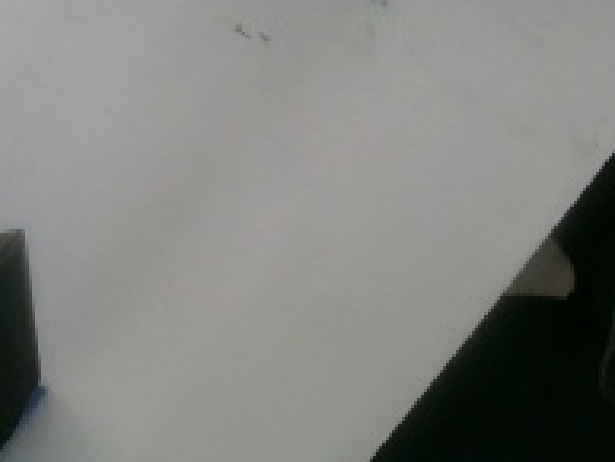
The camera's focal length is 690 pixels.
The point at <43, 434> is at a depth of 31.0 cm.
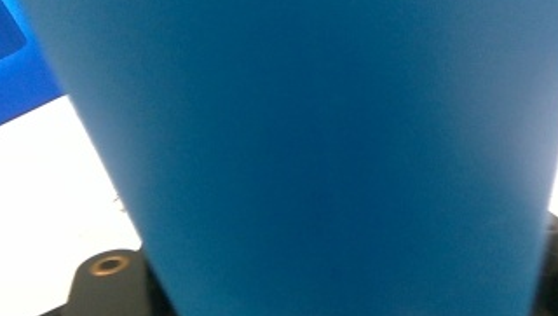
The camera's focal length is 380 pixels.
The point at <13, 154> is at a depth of 27.2 cm.
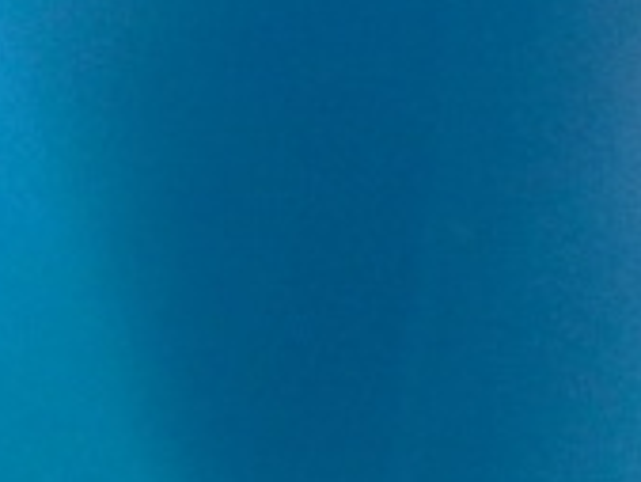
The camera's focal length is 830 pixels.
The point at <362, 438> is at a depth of 5.2 cm.
